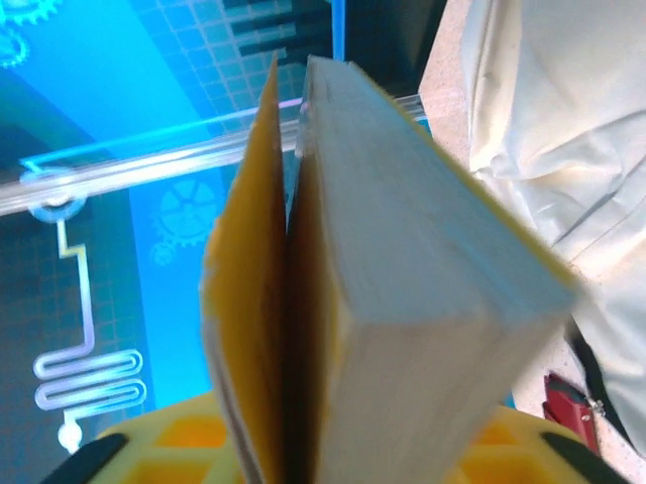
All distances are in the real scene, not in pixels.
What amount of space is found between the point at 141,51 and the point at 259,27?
0.165m

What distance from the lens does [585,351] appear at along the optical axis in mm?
377

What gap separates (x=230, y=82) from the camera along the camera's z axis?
2.084ft

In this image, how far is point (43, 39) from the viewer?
0.486 meters

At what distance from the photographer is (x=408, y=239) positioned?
0.052m

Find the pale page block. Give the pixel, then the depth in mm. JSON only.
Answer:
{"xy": [424, 304], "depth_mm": 45}

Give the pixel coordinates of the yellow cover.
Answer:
[247,304]

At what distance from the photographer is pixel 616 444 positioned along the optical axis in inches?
15.14

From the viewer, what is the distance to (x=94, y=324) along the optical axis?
0.745 metres

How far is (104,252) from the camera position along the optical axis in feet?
2.538

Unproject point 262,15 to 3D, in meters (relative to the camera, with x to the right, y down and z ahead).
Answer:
(-0.082, -0.307, 0.521)

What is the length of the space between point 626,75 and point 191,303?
704mm

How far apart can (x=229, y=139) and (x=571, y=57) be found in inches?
24.79

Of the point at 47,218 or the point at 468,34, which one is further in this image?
the point at 47,218

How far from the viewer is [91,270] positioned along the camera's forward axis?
2.515 ft

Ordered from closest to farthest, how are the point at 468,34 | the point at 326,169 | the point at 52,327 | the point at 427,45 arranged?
the point at 326,169 → the point at 468,34 → the point at 427,45 → the point at 52,327

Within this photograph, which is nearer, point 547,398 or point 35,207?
point 547,398

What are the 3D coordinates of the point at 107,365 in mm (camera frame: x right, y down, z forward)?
(-403, 222, 727)

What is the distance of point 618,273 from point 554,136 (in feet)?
0.393
